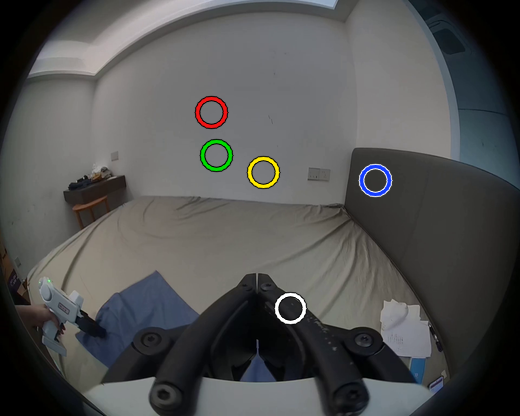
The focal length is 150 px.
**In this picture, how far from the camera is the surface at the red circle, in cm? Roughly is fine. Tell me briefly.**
Its depth is about 102 centimeters.

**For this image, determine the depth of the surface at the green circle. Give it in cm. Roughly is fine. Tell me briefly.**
The surface at the green circle sits about 115 centimeters away.

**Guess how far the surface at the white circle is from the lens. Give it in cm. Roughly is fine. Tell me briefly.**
Around 7 centimeters.

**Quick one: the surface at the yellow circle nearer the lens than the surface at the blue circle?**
no

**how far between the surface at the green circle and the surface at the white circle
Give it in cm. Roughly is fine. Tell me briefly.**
Just about 123 centimeters.

